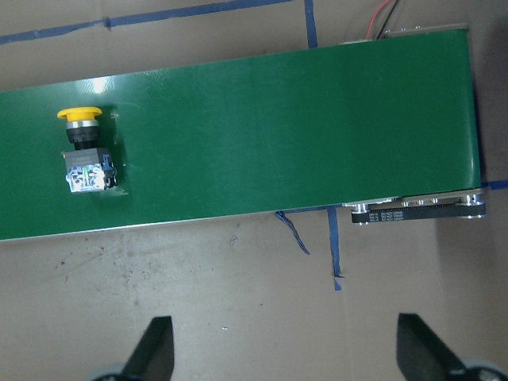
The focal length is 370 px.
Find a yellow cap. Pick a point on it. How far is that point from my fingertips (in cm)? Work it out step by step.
Where the fingertips would meet: pixel (282, 323), depth: about 16.0 cm
Yellow cap: pixel (76, 114), depth: about 35.0 cm
Ahead = object depth - fingertip depth = 35.0 - 16.0 = 19.0 cm
Right of the fingertips: about -18.2 cm
Down from the fingertips: about -13.0 cm
Distance = sqrt(ahead^2 + right^2 + down^2) = sqrt(19.0^2 + (-18.2)^2 + (-13.0)^2) = 29.3 cm
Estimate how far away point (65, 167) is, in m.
0.373
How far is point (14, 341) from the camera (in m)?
0.459
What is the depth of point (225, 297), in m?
0.444
